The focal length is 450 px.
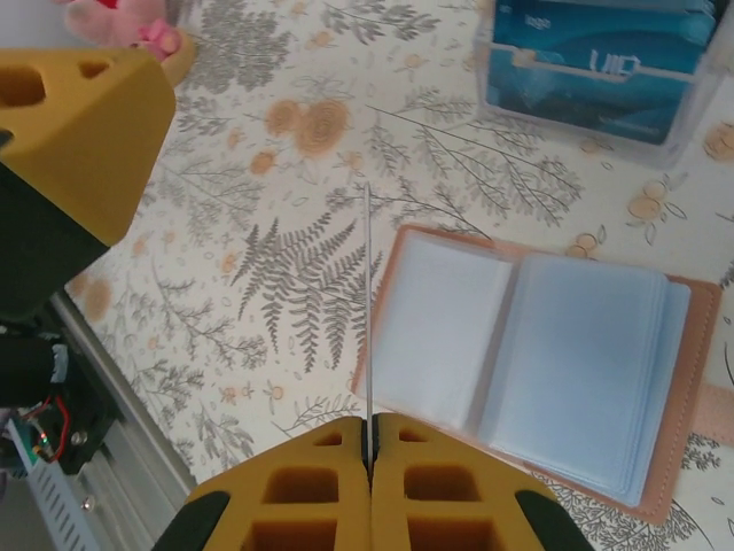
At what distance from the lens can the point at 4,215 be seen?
8.3cm

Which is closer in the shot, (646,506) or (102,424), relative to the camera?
(646,506)

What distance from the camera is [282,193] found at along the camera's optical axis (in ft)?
1.090

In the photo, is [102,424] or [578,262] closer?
[578,262]

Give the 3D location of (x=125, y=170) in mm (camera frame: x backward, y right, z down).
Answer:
(-98, -53, -23)

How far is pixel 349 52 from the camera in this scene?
332 mm

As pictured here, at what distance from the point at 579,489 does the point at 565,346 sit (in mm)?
64

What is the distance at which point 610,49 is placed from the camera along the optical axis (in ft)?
0.659

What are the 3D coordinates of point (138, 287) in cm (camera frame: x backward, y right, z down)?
(-39.0, -20.0, 1.1)

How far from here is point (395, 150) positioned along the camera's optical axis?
29.2cm

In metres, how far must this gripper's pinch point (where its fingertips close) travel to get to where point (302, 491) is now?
0.024

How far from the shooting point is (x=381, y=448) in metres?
0.075

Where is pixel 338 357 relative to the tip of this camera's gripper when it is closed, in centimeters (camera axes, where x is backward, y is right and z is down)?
(-18.5, -1.9, 1.7)

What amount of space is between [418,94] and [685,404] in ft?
0.739

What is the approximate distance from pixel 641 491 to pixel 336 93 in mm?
297

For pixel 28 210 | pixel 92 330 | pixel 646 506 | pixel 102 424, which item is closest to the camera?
pixel 28 210

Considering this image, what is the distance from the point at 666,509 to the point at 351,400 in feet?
0.520

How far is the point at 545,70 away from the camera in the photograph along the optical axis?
223 mm

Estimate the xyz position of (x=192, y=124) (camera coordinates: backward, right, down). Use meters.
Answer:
(-0.405, -0.159, -0.135)

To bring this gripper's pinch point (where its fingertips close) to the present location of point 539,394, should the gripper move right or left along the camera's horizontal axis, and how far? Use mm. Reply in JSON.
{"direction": "right", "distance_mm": 79}

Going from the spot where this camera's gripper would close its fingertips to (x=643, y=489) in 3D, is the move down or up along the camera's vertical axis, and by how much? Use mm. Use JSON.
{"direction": "down", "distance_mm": 56}

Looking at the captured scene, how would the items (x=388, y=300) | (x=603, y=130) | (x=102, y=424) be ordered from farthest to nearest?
(x=102, y=424) → (x=388, y=300) → (x=603, y=130)

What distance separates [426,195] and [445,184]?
13 millimetres

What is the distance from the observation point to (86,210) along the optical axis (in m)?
0.092

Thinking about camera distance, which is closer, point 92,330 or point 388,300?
point 388,300

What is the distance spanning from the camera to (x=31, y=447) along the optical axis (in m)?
0.415

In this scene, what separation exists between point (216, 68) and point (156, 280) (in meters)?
0.198
